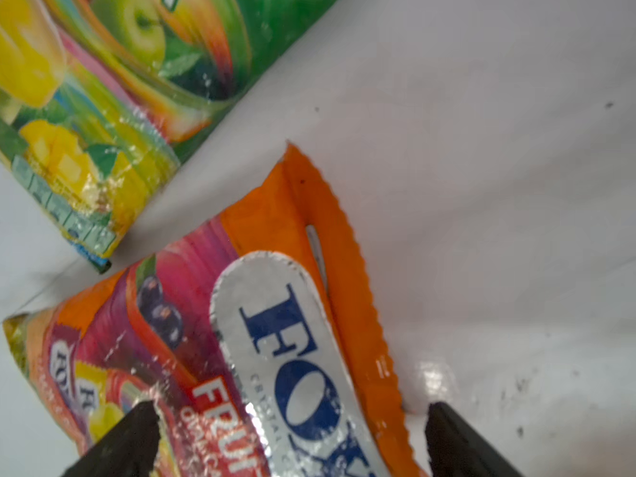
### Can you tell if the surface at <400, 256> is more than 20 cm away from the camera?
No

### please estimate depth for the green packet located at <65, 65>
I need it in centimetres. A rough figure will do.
9

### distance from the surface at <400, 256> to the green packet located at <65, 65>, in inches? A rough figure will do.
5

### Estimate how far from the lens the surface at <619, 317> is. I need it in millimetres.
121

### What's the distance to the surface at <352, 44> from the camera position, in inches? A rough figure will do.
4

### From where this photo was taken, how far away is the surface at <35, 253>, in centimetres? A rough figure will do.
14

